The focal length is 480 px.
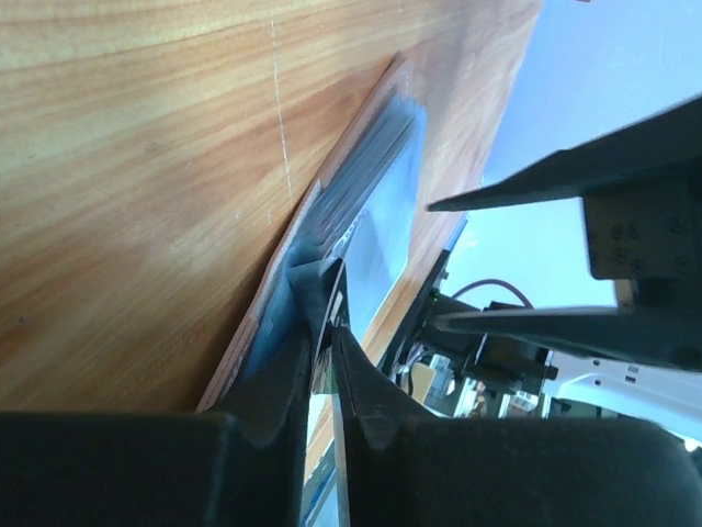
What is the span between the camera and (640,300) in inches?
8.04

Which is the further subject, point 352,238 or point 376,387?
point 352,238

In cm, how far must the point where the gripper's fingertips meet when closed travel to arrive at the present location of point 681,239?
13.9

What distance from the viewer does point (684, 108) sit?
6.08 inches

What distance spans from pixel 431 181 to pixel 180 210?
0.253m

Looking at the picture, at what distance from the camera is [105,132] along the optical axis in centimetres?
6.0

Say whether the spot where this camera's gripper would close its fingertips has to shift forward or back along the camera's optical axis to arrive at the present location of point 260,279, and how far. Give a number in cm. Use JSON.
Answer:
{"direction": "back", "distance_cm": 2.6}

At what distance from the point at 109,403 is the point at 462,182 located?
1.485 feet

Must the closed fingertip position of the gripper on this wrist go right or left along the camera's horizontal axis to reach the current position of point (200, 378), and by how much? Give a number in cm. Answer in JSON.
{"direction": "left", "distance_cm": 2.8}

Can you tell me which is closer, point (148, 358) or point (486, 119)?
point (148, 358)

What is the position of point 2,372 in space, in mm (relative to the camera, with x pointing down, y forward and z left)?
(14, 59, 46)

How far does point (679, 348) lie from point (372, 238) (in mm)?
105

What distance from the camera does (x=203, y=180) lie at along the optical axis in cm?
8.4

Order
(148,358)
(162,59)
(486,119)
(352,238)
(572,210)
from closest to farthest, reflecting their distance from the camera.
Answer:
(162,59), (148,358), (352,238), (486,119), (572,210)

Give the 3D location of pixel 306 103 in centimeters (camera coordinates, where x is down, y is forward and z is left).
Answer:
(-3.7, 10.9, 1.0)

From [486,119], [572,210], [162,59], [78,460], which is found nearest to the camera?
[78,460]

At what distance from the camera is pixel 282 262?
4.69 inches

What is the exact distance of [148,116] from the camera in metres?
0.066

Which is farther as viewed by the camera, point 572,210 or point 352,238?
point 572,210

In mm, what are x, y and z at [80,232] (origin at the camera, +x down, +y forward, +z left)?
(-4, 62, 37)

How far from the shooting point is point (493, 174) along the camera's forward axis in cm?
75.0

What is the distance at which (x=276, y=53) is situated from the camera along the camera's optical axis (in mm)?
90

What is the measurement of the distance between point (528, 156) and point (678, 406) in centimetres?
41.0

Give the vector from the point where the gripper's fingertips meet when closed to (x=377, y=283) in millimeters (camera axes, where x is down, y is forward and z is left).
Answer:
(-12, 40, -19)

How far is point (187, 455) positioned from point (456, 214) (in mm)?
561

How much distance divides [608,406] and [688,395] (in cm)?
6.2

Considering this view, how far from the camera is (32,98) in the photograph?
0.162 ft
